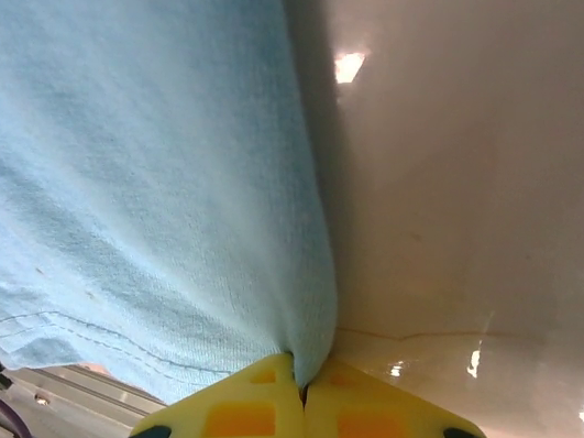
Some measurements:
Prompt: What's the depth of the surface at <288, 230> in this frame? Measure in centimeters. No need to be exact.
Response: 6

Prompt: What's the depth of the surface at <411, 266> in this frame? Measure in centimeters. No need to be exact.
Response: 6

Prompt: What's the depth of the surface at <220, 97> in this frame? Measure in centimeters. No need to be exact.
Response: 5

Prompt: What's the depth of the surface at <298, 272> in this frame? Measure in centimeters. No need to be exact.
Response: 7

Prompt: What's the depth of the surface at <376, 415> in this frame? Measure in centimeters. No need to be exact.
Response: 7

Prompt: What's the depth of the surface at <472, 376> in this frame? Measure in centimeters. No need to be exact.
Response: 7

